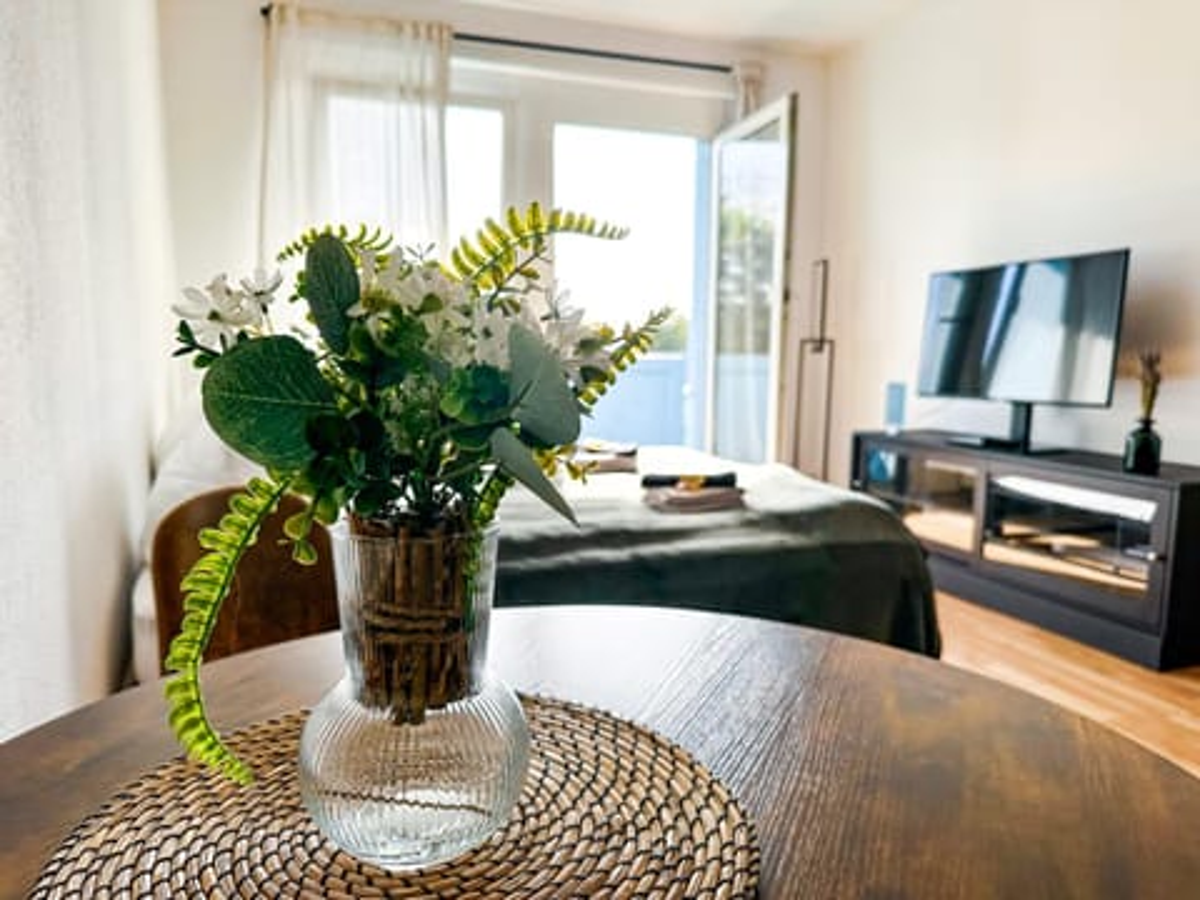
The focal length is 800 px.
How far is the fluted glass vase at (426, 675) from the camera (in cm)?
57.9
